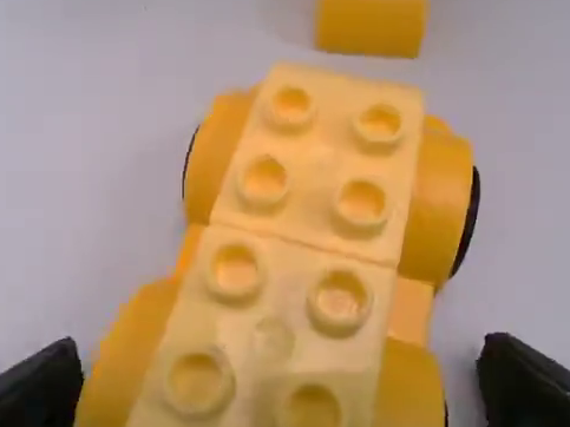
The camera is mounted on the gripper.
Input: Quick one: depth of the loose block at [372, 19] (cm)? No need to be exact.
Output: 14 centimetres, roughly.
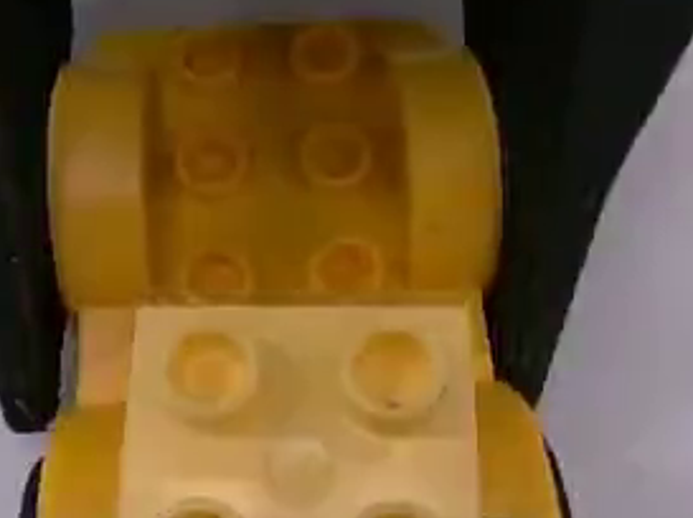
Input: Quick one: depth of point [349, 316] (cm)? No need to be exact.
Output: 10 centimetres, roughly.
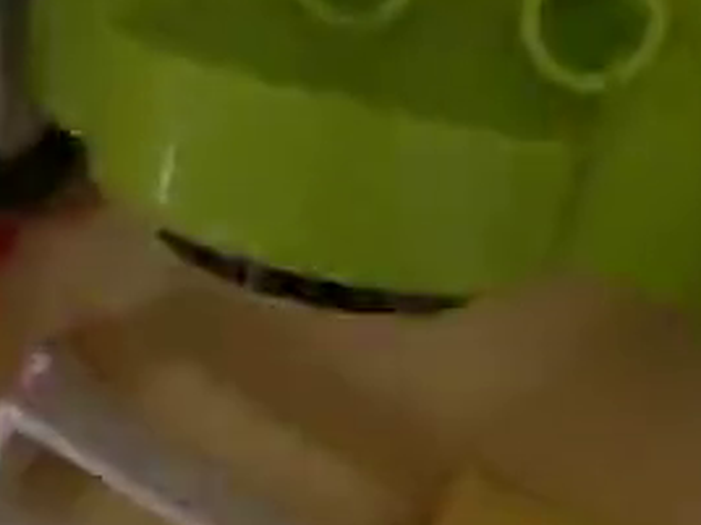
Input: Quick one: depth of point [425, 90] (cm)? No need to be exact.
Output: 7 centimetres, roughly.
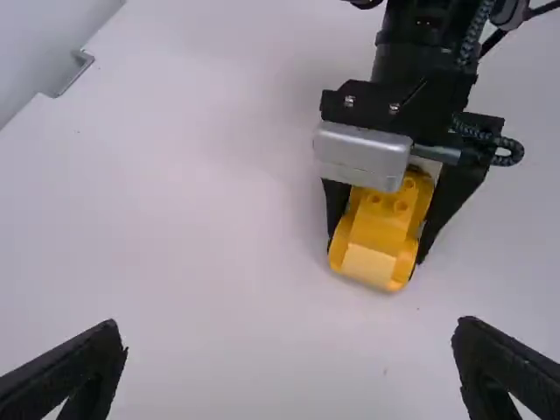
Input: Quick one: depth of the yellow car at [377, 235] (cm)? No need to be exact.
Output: 22 centimetres, roughly.
